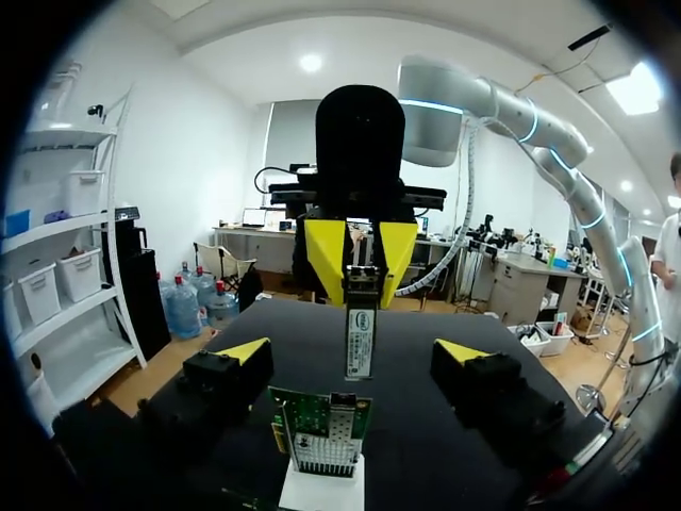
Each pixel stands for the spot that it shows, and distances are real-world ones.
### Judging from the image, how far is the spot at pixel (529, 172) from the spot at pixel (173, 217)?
Somewhere around 4.56 m.

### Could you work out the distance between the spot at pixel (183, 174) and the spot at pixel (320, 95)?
1.99 m

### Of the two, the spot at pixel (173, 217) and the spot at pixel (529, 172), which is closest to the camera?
The spot at pixel (173, 217) is closest.

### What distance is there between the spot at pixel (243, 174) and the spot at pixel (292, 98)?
Roughly 1.30 m in a straight line.

